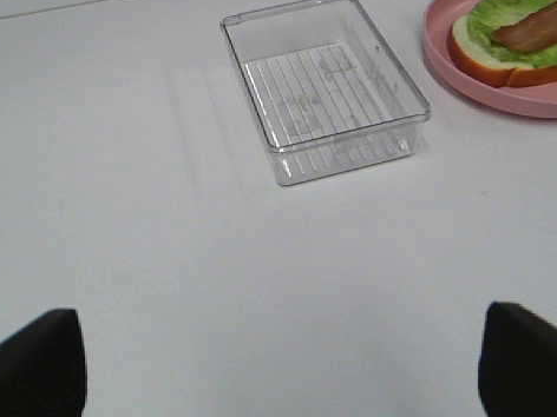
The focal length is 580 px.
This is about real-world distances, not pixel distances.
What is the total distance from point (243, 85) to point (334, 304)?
20.7 centimetres

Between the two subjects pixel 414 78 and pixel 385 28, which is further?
pixel 385 28

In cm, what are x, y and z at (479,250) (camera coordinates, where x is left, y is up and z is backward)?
(-14.6, -3.0, -42.4)

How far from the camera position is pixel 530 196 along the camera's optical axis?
0.454m

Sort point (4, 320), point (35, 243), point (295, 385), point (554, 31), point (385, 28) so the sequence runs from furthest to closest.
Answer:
point (385, 28) > point (554, 31) > point (35, 243) > point (4, 320) > point (295, 385)

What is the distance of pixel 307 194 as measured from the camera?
46.6 cm

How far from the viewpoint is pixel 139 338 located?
393mm

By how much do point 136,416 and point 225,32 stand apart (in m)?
0.342

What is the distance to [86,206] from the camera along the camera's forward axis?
470 mm

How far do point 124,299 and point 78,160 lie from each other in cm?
15.3

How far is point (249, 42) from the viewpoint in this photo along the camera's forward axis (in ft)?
1.869

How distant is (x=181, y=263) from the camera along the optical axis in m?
0.430

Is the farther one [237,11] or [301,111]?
[237,11]

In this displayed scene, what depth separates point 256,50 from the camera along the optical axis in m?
0.577

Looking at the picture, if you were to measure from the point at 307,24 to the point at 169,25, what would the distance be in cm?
15.8

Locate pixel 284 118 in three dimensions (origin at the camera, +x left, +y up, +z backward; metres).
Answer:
(-0.006, 0.082, -0.526)

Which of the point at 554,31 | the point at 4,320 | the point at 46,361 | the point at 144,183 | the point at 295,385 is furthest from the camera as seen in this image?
the point at 554,31

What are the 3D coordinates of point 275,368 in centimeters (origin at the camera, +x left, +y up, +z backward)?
(0.2, -10.2, -37.5)

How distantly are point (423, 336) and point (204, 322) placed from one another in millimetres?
145

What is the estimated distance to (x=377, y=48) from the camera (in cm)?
52.0

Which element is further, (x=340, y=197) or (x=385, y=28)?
(x=385, y=28)

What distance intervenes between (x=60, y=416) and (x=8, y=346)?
19 mm

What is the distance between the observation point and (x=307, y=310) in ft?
1.313
